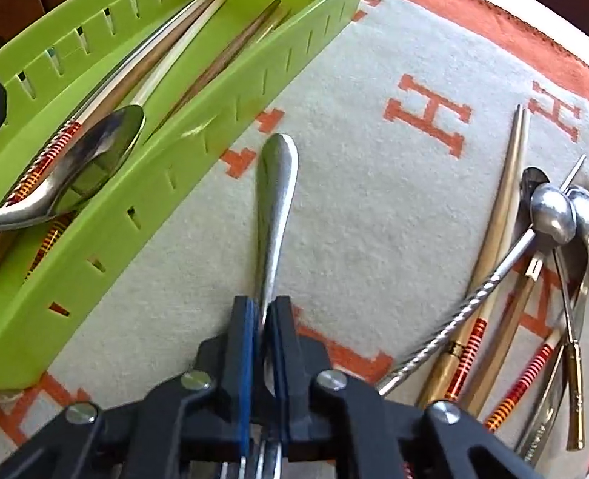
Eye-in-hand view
Is the metal fork seen at (276, 219) out past 3.4 inches from the camera? Yes or no? Yes.
The cloth seen at (380, 97) vs the surface at (500, 415), which is nearer the lens? Answer in a sentence. The nearer one is the surface at (500, 415).
Pick the nearer of the surface at (519, 252) and the green tray seen at (29, 316). Answer in a sentence. The green tray seen at (29, 316) sits closer.
Find the depth of the surface at (105, 331). Tell me briefly. Looks like 4.7 inches.
Let me know the depth of the surface at (199, 362). Tell me briefly. Close to 3.7 inches.
Distance of the surface at (438, 93) from the lens? Tell me briefly. 7.5 inches, roughly.
